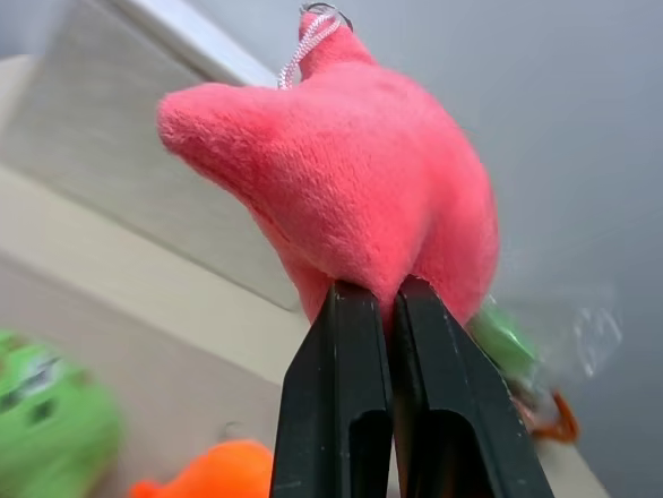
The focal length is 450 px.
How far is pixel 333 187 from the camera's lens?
8.2 centimetres

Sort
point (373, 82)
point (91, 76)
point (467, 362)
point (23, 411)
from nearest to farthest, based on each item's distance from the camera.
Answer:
point (467, 362) → point (373, 82) → point (23, 411) → point (91, 76)

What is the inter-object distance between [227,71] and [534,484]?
402mm

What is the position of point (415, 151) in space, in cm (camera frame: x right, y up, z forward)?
(1.8, 2.1, 9.5)

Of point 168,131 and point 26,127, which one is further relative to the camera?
point 26,127

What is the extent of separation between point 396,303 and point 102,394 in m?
0.215

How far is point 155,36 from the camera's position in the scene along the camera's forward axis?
36.5cm

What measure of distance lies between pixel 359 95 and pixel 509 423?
0.075 metres

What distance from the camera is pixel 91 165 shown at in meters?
0.411

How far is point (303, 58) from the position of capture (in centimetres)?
13.2

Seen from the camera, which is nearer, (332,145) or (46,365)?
(332,145)

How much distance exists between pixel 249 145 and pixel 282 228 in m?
0.017

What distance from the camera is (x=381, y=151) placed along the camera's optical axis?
0.089 m

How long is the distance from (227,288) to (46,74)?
25.6 cm

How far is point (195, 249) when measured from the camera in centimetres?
47.2

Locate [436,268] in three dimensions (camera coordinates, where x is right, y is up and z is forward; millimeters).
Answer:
(25, -5, 105)

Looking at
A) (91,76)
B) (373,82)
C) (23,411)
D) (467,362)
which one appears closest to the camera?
(467,362)

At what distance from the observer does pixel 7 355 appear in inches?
8.43

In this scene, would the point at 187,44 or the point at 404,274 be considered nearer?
the point at 404,274

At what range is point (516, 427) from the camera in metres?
0.061

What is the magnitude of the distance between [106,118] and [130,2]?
0.319ft

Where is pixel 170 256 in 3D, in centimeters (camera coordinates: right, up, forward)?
(-16.8, -0.8, 46.6)

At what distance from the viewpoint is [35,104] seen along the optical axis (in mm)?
377
